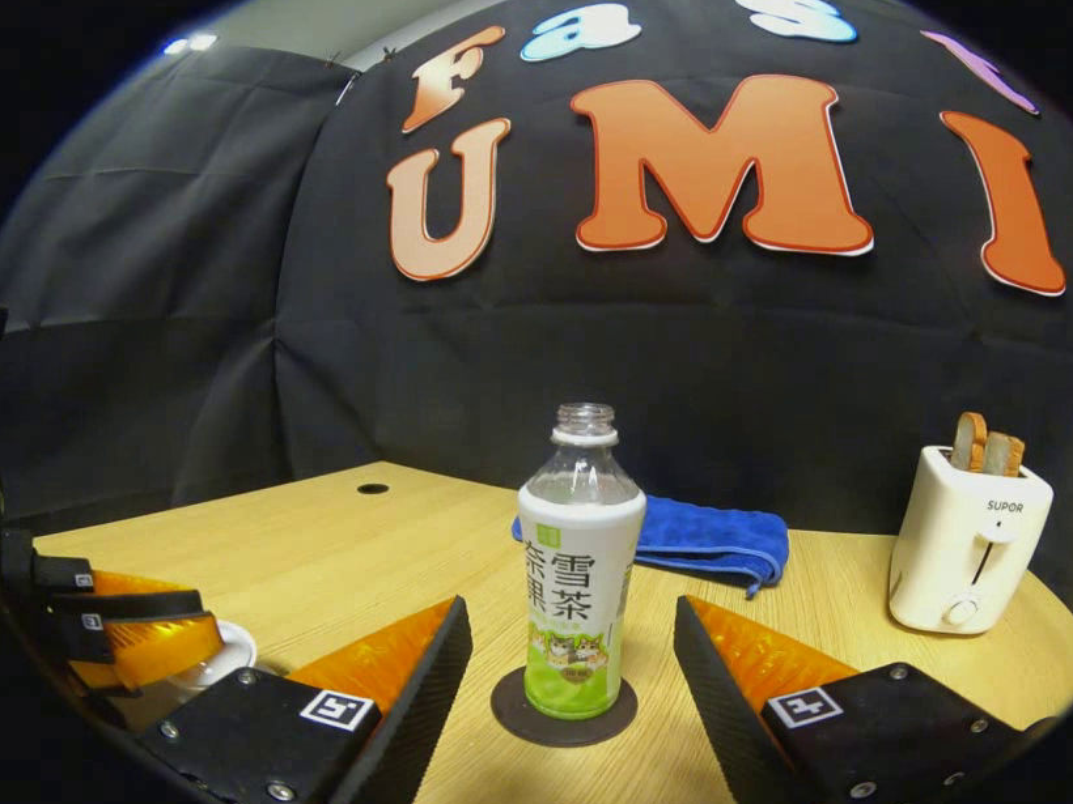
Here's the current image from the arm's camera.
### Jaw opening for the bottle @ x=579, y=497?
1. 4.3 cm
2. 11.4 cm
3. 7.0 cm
1. 4.3 cm

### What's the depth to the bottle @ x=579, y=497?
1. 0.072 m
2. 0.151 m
2. 0.151 m

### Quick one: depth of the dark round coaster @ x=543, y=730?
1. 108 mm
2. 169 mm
2. 169 mm

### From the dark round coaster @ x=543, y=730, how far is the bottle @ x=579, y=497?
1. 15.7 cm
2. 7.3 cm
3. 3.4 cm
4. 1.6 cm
1. 15.7 cm

